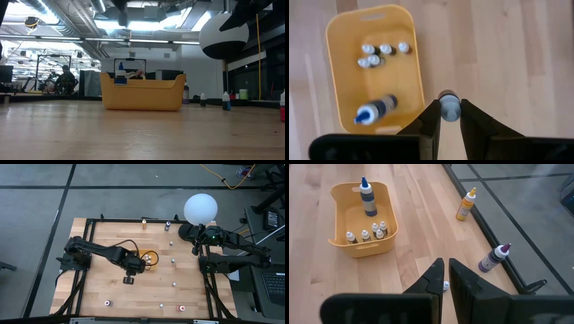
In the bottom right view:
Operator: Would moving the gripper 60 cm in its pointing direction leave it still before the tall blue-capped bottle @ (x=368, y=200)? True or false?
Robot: false
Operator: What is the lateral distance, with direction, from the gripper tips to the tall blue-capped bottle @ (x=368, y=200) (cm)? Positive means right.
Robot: -17.7
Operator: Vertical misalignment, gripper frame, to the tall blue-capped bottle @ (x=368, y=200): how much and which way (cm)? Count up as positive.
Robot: 2.9
